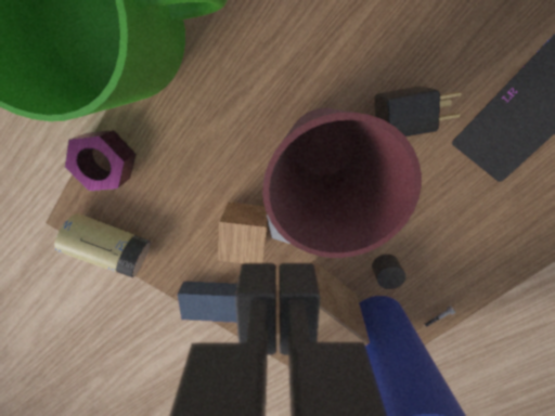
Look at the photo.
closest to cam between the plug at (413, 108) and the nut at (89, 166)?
plug
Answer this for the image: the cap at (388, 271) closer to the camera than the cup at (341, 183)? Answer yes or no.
No
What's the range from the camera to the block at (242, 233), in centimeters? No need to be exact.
22
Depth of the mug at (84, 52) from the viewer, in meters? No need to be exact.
0.20
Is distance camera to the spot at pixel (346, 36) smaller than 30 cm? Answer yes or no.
Yes
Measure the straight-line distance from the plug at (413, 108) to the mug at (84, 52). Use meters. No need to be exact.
0.21
